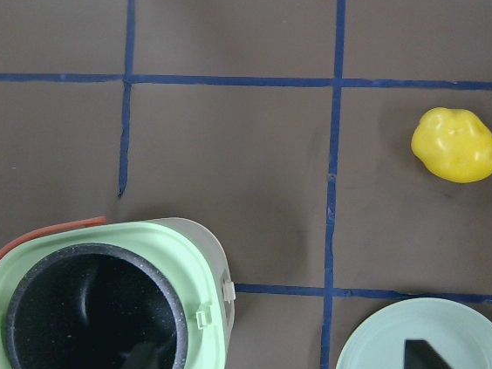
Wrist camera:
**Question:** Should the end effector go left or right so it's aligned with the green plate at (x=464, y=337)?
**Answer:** right

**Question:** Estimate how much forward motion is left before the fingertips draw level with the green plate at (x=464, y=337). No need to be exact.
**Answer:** roughly 28 centimetres

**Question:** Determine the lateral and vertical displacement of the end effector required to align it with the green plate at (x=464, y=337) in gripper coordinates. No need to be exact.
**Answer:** right 23 centimetres; down 12 centimetres

